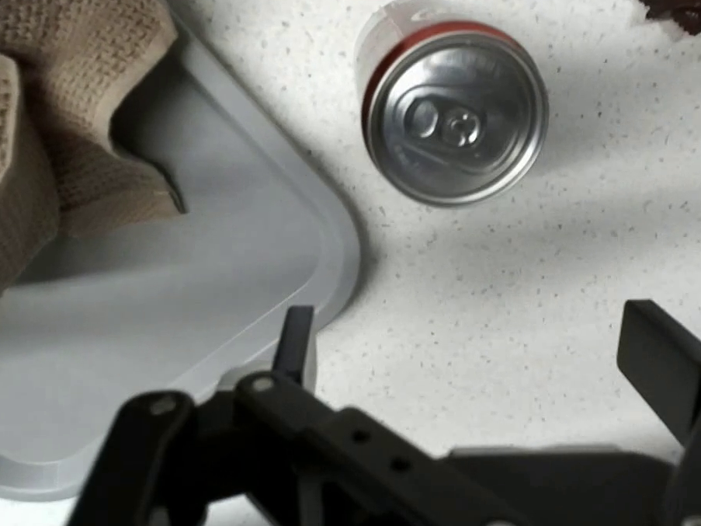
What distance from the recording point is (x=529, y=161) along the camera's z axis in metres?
0.17

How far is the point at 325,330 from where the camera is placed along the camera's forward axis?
331 mm

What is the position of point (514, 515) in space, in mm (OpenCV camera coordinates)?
(20, 32, 71)

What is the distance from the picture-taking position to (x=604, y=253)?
312mm

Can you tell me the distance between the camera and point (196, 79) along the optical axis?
252 millimetres

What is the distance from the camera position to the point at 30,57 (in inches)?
9.24

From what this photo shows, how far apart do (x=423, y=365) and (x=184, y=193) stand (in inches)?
6.79

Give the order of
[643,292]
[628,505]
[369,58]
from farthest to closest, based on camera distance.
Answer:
[643,292] > [369,58] > [628,505]

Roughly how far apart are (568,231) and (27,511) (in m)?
0.40

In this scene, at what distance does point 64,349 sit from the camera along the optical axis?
1.071ft

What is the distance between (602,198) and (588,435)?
17.6 centimetres

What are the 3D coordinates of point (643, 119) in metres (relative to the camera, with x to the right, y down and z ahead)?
(0.143, -0.070, 0.275)

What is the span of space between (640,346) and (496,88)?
81mm

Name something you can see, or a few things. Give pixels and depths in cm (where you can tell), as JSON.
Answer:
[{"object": "grey tray", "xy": [202, 300], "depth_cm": 31.4}, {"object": "red can", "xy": [457, 116], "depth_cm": 16.7}, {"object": "crumpled brown cloth", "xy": [92, 89], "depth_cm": 21.9}, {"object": "wrapped bar", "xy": [685, 4]}]

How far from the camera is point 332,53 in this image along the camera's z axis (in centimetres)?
25.5

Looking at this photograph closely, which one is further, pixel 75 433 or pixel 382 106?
pixel 75 433

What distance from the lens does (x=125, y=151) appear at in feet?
0.81

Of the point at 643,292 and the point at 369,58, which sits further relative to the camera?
the point at 643,292
